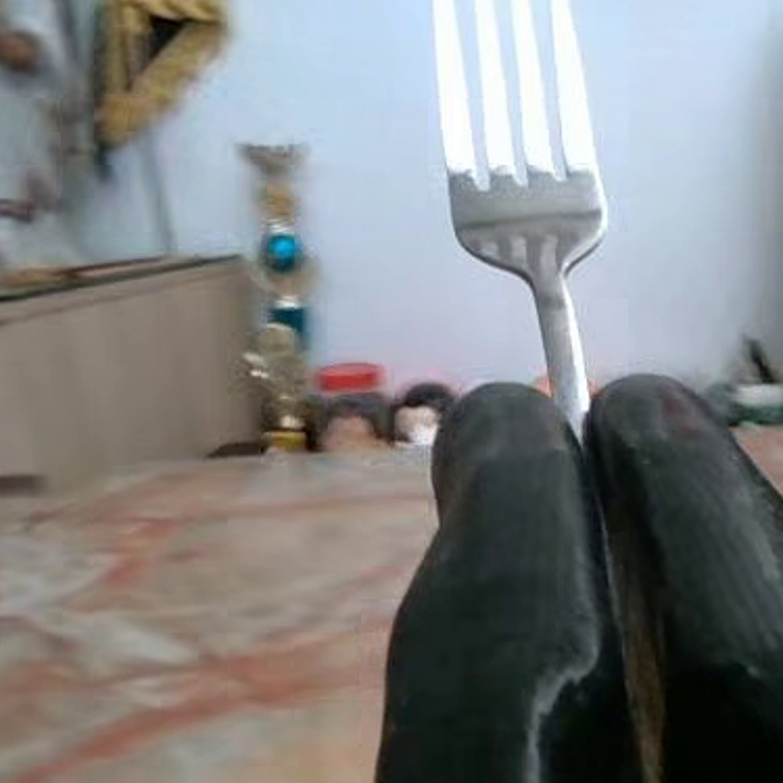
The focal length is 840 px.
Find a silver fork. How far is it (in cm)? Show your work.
Position in the image: (529, 216)
Edge pixels: (453, 205), (600, 186)
Size in pixels = √((600 - 453)² + (205 - 186)²) = 148 px
Physical size ≈ 2.1 cm
Depth = focal length × physical size / size in pixels = 840 × 2.1 / 148 = 11.9 cm
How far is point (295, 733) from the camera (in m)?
0.36
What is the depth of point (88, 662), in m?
0.44
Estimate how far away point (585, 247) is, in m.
0.12
